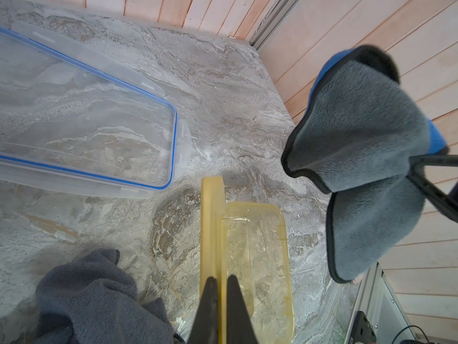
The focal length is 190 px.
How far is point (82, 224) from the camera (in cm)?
21.1
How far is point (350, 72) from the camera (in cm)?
17.5
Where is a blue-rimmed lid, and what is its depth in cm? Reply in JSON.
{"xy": [47, 115], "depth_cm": 22.5}
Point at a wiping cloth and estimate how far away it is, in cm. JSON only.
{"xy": [359, 134], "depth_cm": 18.6}
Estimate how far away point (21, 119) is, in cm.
20.9
